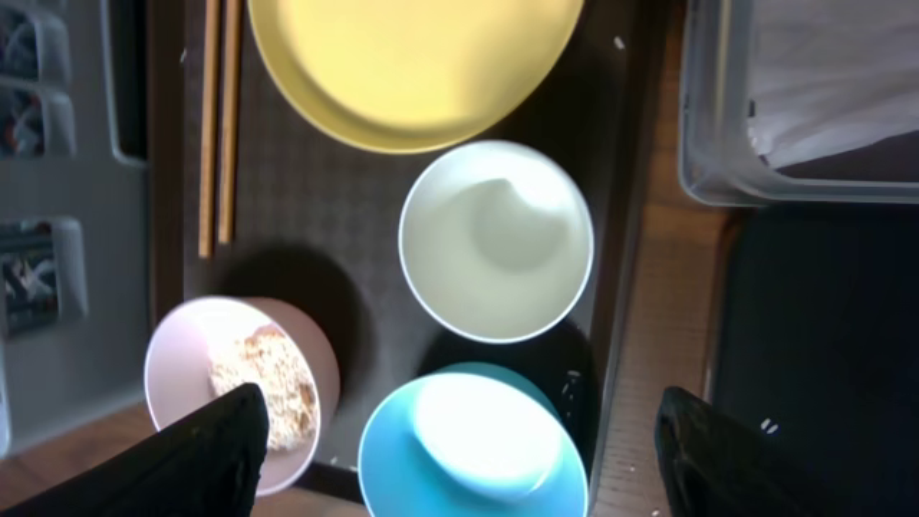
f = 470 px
Q: With the camera turning rightward, would whatever is at the centre of the current view leave the shot earlier or later than the white bowl at <211, 320>?
[A] later [B] earlier
A: [A] later
Q: The black tray at <310, 257> lands on which side, left or right, if the image is flipped side-to-side?
[A] right [B] left
A: [A] right
